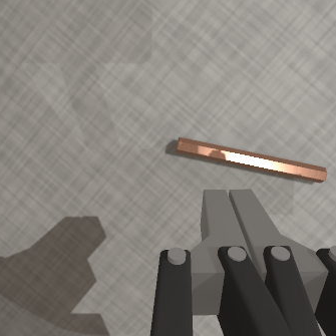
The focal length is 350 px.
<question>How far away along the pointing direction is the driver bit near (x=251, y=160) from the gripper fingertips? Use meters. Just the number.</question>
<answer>0.062</answer>
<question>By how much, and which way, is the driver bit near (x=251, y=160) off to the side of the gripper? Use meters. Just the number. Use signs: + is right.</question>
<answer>0.028</answer>
